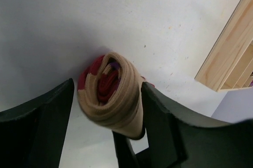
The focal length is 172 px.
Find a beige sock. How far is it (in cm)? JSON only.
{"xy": [111, 97], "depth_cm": 13.2}
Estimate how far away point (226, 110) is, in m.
0.676
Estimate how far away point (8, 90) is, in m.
0.129
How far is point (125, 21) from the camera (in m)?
0.167
